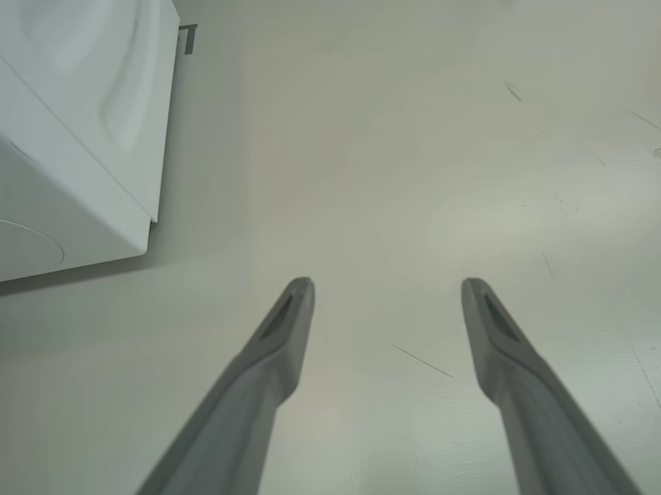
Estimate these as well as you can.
What's the z-distance of the surface at [273, 167] from the camera (m)? Digits only. -> 0.481
What's the z-distance of the surface at [49, 45] from the camera (m)? Digits only. -> 0.319
What's the z-distance of the surface at [25, 390] from the camera (m)? Digits only. -> 0.371
What's the z-distance of the surface at [331, 451] from the camera (m)? Digits only. -> 0.307
